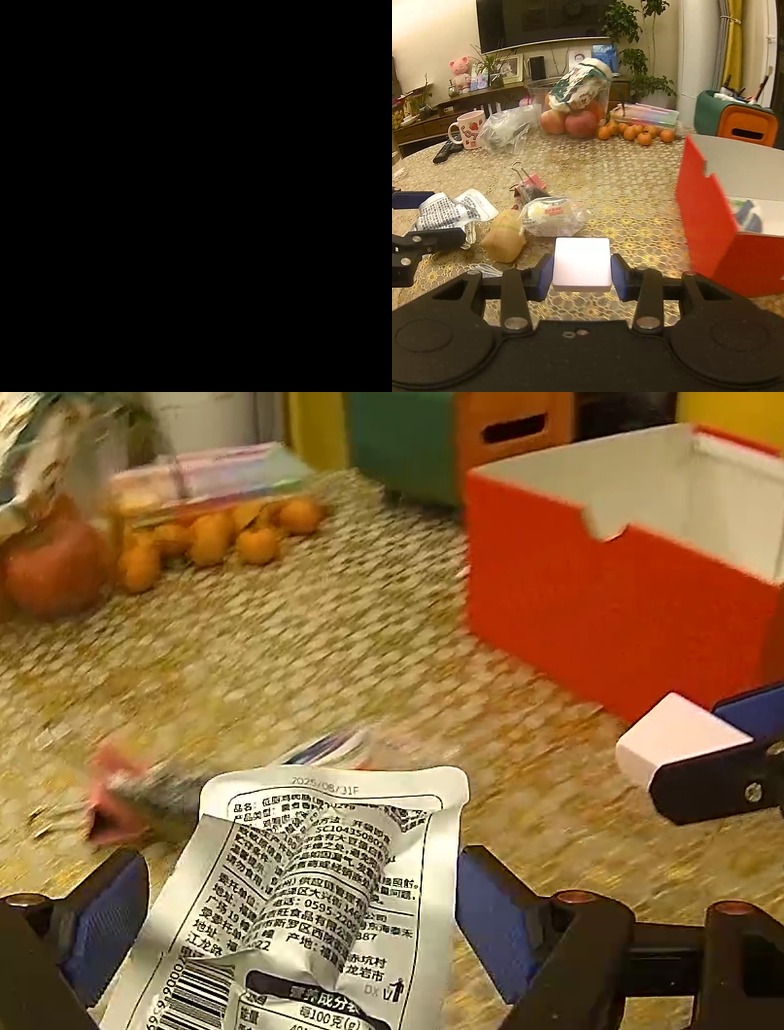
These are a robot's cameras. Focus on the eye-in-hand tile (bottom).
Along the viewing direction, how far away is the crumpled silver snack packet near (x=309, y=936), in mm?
approximately 132 millimeters
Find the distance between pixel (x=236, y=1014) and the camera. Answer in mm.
approximately 123 millimeters
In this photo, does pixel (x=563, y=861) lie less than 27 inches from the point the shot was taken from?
yes
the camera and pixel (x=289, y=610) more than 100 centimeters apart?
no
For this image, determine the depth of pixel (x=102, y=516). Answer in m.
approximately 0.547 meters
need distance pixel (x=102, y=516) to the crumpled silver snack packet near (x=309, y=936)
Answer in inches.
approximately 20.1 inches
